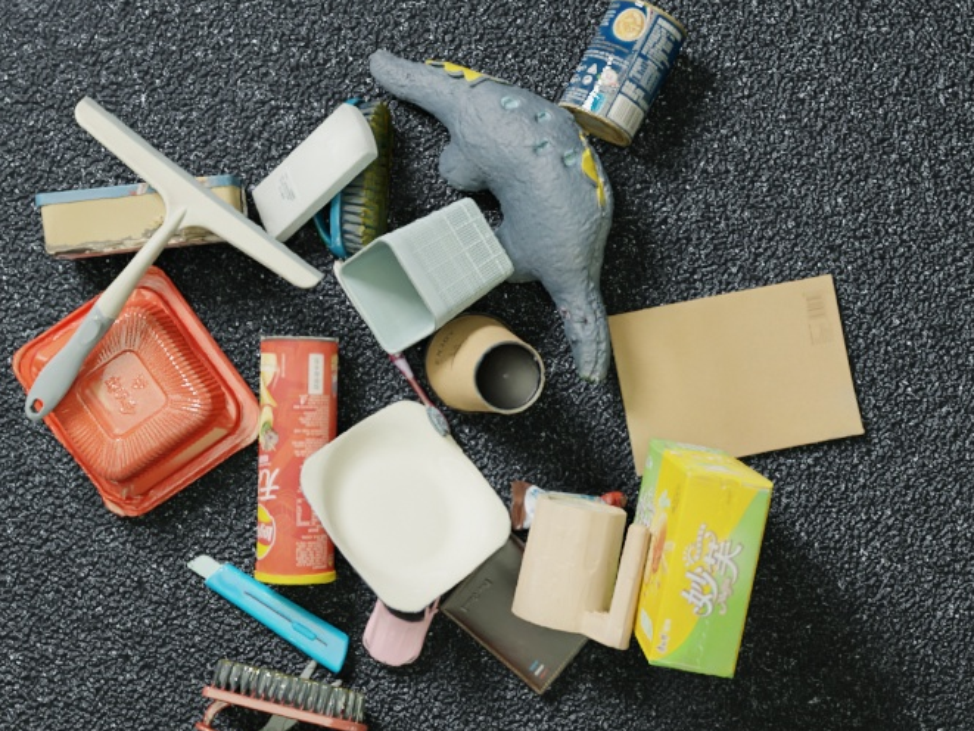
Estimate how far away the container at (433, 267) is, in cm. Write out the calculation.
Endpoints: (358, 313), (494, 231)
Real size: about 13.7 cm
Apparent size = sqrt((494 - 358)^2 + (313 - 231)^2) = 159 px
Focal length: about 1350 px
Depth = focal length * real size / apparent size = 1350 * 13.7 / 159 = 116.3 cm
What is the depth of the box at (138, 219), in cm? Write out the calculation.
Endpoints: (41, 227), (245, 207)
Real size: about 17.8 cm
Apparent size = sqrt((245 - 41)^2 + (227 - 207)^2) = 205 px
Depth = focal length * real size / apparent size = 1350 * 17.8 / 205 = 117.2 cm
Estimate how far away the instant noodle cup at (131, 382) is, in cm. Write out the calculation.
Endpoints: (79, 307), (195, 480)
Real size: about 18.2 cm
Apparent size = sqrt((195 - 79)^2 + (480 - 307)^2) = 208 px
Depth = focal length * real size / apparent size = 1350 * 18.2 / 208 = 118.1 cm
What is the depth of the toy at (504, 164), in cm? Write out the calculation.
Endpoints: (378, 50), (601, 382)
Real size: about 35.2 cm
Apparent size = sqrt((601 - 378)^2 + (382 - 50)^2) = 400 px
Depth = focal length * real size / apparent size = 1350 * 35.2 / 400 = 118.8 cm
